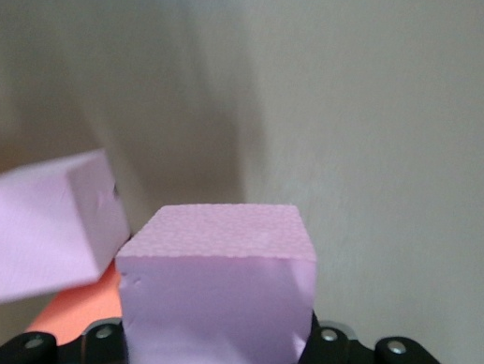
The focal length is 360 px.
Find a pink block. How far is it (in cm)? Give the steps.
Pixel: (218, 286)
Endpoints: (122, 300), (313, 300)
Span in pixels = 313 - 122 = 191 px
Real span ~ 5.8 cm
Depth = focal length * real span / span in pixels = 360 * 5.8 / 191 = 10.9 cm
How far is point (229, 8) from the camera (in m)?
0.218
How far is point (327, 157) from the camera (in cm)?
24.2
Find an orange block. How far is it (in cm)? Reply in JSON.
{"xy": [79, 307], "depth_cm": 19.1}
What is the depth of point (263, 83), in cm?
22.9
